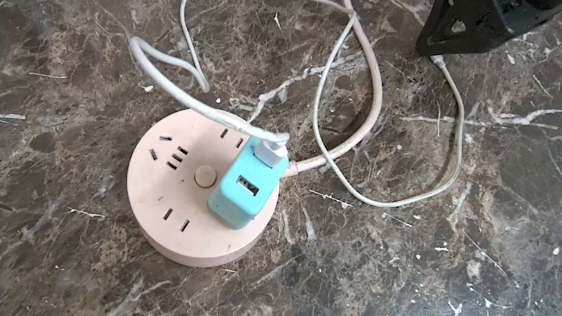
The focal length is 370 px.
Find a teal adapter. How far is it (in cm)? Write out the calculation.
Position in the image: (239, 197)
Edges: (227, 171), (268, 198)
Size in pixels = sqrt((268 - 227)^2 + (198 - 171)^2) = 49 px
Real size ≈ 2.5 cm
Depth = focal length * real size / size in pixels = 370 * 2.5 / 49 = 18.9 cm
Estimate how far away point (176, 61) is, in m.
0.31
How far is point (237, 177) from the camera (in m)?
0.19
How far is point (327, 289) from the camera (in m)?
0.26
